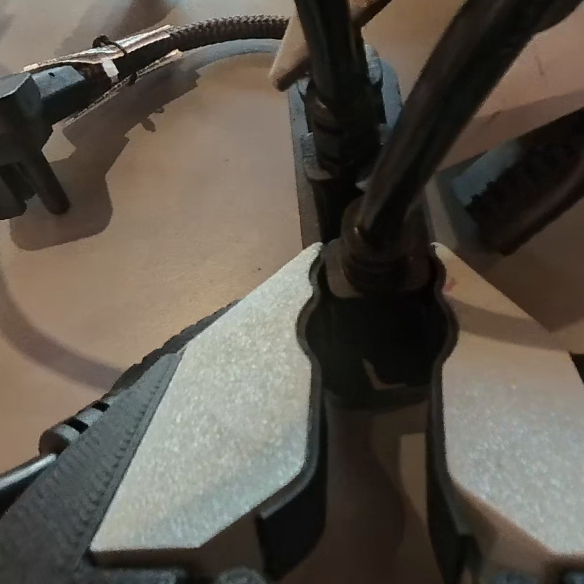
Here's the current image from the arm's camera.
Seen from the camera, pixel 157,458 lies at a depth of 8 centimetres.
Of pixel 193,310 and pixel 409,536, the camera is farther from pixel 193,310.
The distance between the camera and pixel 12,279 comes out to 20 centimetres.
The photo places pixel 195,560 at a depth of 7 centimetres.
The distance between the camera and pixel 146,334 comes out to 18 centimetres.
Looking through the camera, pixel 247,568 is about 7 centimetres away.
Measured in 3D, the distance from pixel 195,560 to pixel 12,279 is 16 centimetres.
